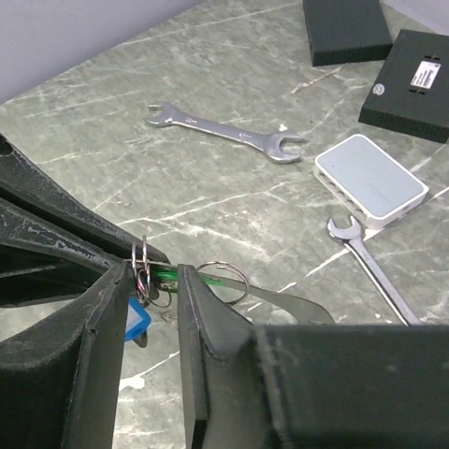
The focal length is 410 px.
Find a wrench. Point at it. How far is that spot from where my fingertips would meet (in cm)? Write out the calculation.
Where the fingertips would meet: at (153, 273), depth ~ 14.9 cm
Wrench: at (267, 142), depth ~ 51.1 cm
Forward = object depth - fingertip depth = 51.1 - 14.9 = 36.2 cm
Right of the fingertips ~ 13.0 cm
Down from the fingertips ~ -11.9 cm
Distance = sqrt(forward**2 + right**2 + down**2) = sqrt(36.2**2 + 13.0**2 + (-11.9)**2) = 40.3 cm
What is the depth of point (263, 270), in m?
0.43
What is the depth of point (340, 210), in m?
0.45
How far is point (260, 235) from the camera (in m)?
0.45
